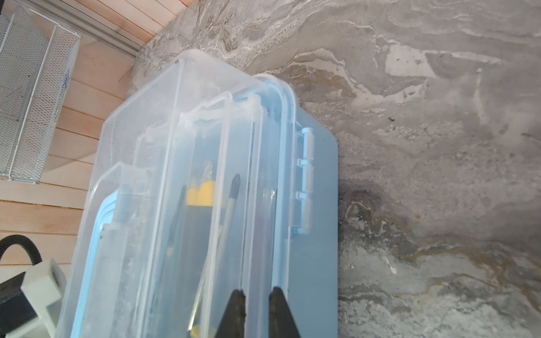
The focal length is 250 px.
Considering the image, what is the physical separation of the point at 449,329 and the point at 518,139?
9.4 centimetres

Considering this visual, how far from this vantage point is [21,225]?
0.55 metres

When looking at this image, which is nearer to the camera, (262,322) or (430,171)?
(262,322)

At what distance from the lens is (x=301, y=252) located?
13.0 cm

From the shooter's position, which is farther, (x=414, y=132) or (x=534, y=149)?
(x=414, y=132)

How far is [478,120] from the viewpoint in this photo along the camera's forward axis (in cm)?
14.0

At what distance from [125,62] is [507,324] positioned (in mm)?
868

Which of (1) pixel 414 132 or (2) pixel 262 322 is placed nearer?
(2) pixel 262 322

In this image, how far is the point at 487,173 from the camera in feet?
0.44

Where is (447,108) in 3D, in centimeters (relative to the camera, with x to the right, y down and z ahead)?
(10.2, -3.3, 15.0)

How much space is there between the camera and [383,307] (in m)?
0.15

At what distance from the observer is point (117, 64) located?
681mm

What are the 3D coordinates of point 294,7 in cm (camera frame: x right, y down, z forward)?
(2.4, -15.8, 25.5)

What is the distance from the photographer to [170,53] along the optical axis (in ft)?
1.55

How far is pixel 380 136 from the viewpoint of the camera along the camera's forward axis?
0.565ft

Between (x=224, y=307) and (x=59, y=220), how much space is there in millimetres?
740

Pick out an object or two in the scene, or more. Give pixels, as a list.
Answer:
- clear lid [184,138]
- screwdriver [230,205]

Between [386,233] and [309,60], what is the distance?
0.500 ft
